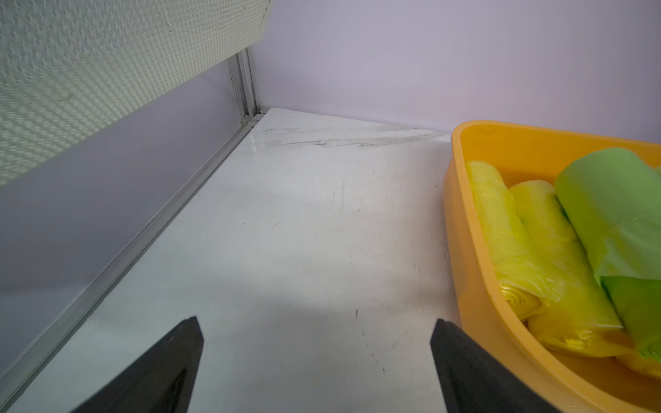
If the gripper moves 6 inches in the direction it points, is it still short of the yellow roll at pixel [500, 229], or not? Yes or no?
no
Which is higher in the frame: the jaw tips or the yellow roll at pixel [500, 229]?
the yellow roll at pixel [500, 229]
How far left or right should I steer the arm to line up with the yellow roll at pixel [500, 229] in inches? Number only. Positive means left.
-5.1
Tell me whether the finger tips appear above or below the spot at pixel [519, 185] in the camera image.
below
